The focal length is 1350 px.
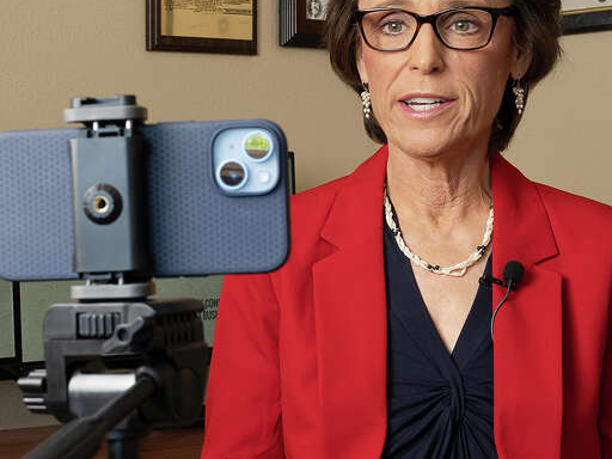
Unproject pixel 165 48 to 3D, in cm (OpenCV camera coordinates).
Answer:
(-27, -35, 257)

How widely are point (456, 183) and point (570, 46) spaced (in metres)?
1.31

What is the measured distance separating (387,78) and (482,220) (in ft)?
0.73

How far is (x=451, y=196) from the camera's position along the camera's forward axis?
170 centimetres

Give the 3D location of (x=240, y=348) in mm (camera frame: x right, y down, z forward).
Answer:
(-80, 145, 1649)

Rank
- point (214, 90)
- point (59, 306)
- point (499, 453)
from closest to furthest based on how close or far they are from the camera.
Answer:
point (59, 306)
point (499, 453)
point (214, 90)

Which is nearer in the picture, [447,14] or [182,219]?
[182,219]

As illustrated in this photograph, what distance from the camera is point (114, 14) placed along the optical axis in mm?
2511

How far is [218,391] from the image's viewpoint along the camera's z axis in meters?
1.65

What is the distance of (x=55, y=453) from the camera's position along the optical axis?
68 centimetres

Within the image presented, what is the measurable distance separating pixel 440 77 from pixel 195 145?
80 centimetres

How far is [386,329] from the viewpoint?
1.60 meters

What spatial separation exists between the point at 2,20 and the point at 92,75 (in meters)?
0.20

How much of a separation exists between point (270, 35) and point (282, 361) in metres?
1.27

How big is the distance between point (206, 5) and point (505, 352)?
50.8 inches

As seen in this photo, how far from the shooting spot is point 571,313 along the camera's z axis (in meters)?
1.62

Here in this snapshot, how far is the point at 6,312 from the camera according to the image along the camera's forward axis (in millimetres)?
2184

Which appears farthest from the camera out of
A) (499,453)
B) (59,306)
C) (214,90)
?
(214,90)

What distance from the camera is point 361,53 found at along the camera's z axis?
1.74 meters

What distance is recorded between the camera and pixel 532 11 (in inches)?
66.8

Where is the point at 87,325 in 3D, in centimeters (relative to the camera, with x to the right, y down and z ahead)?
(-13, 6, 81)

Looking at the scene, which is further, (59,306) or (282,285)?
(282,285)

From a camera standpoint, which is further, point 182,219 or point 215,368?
point 215,368
